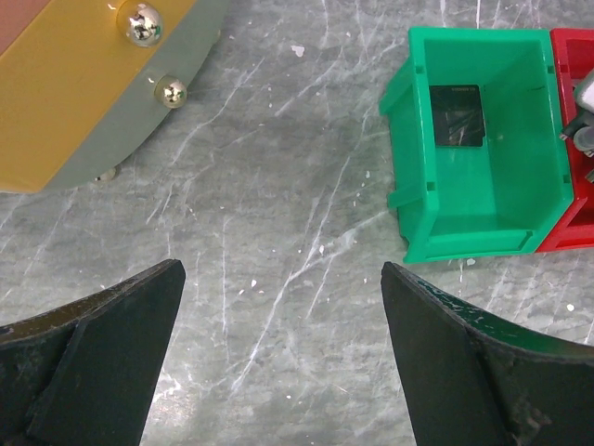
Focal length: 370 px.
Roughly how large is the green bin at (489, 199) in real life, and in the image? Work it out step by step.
Physical span ~ 18.3 cm
Edges: (465, 29), (485, 255)
Apparent span = sqrt((485 - 465)**2 + (255 - 29)**2) = 227 px
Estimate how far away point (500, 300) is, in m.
0.344
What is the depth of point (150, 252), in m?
0.311
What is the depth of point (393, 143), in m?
0.330
